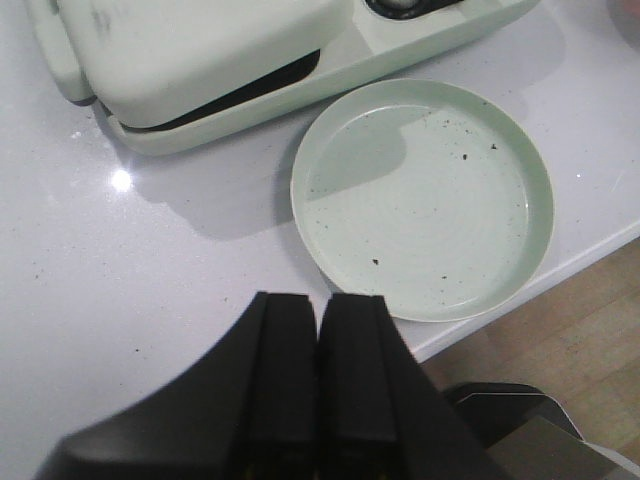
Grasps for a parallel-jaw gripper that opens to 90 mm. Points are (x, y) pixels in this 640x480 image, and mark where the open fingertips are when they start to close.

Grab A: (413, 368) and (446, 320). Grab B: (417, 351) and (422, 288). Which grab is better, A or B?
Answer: B

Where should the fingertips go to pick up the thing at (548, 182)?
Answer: [[414, 66], [431, 127]]

